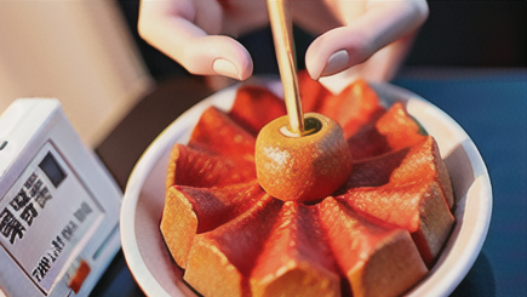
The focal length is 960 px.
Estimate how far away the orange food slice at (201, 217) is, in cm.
39.0
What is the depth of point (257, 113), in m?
0.453
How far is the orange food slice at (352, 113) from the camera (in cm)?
43.2
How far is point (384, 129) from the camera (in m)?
0.415
